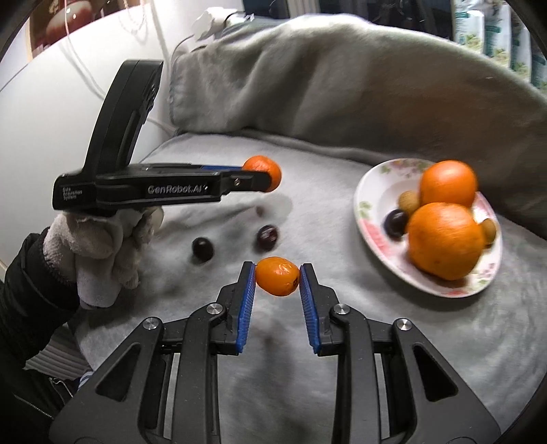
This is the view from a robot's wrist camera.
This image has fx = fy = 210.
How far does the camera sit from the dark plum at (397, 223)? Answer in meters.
0.171 m or so.
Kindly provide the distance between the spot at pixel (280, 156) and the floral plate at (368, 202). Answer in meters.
About 0.162 m.
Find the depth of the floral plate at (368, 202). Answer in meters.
The floral plate at (368, 202) sits about 0.194 m away.
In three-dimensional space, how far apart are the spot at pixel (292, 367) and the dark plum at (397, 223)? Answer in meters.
I get 0.151 m.
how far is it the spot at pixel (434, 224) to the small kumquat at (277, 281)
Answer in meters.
About 0.115 m.
